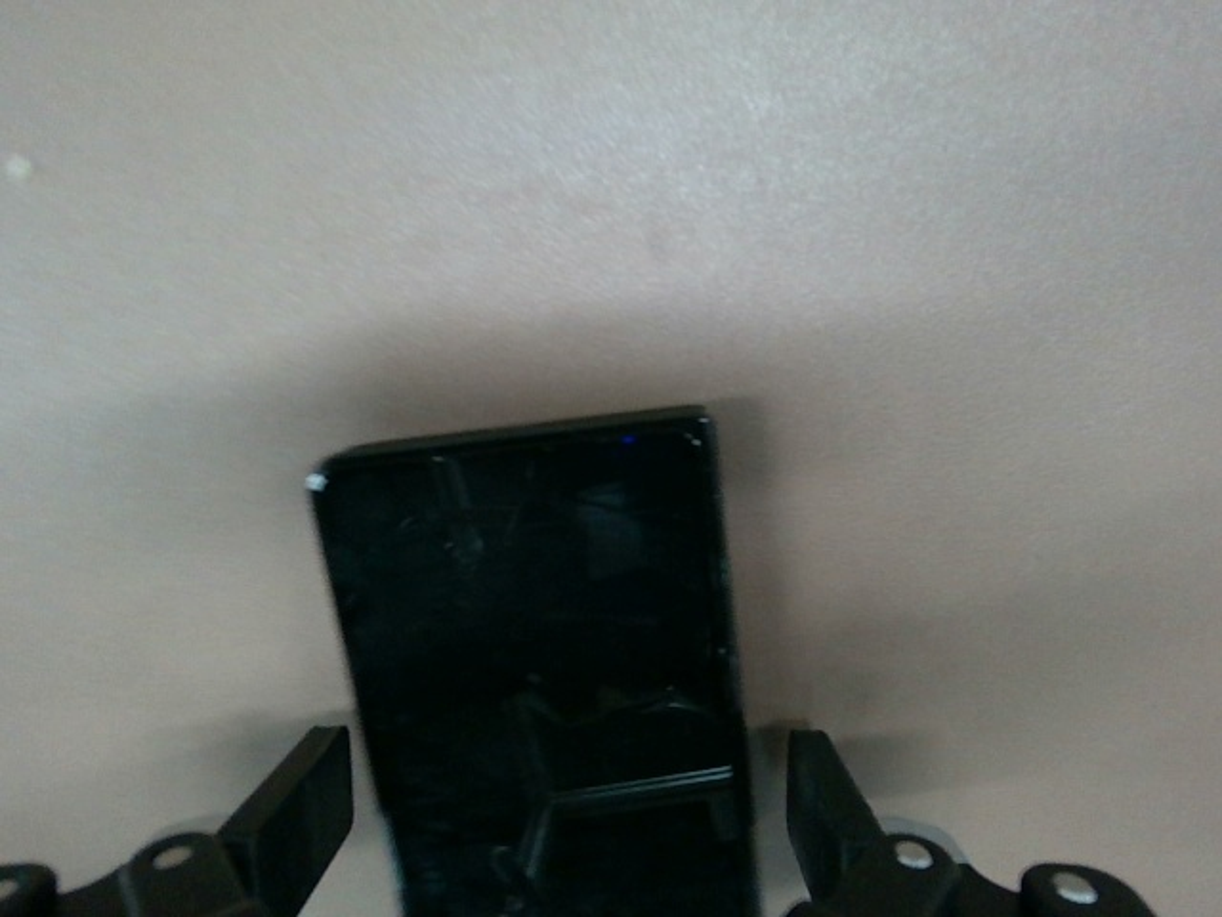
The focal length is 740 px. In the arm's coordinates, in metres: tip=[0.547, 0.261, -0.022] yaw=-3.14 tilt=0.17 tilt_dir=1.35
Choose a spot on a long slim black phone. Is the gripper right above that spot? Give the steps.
Long slim black phone: at (531, 591)
Going straight down, the gripper lands at: (570, 746)
Gap right in the picture ≈ -0.002 m
Gap up in the picture ≈ 0.050 m
Picture right, in the arm's axes = (cos(yaw), sin(yaw)) = (cos(-3.14), sin(-3.14)) = (-1.000, -0.002)
Picture up, in the arm's axes = (-sin(yaw), cos(yaw)) = (0.002, -1.000)
Move = gap right · picture right + gap up · picture up = -0.002 · (-1.000, -0.002) + 0.050 · (0.002, -1.000) = (0.002, -0.050) m
New position = tip + move = (0.547, 0.261) + (0.002, -0.050) = (0.549, 0.211) m
Length of the move = √(0.002² + (-0.050)²) = 0.050 m
Lined up (within 0.02 m)? 0.050 ≥ 0.02, so no
